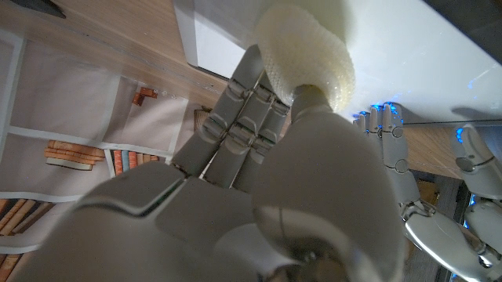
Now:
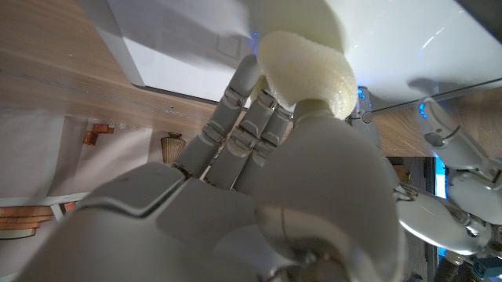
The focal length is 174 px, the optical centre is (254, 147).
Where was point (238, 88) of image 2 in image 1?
moved
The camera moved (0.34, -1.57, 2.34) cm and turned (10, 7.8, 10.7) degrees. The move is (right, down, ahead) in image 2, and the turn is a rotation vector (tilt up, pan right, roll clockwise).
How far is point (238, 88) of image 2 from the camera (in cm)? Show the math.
Same point in image 1: it moved, so can't triangulate
Depth ≈ 10.7 cm
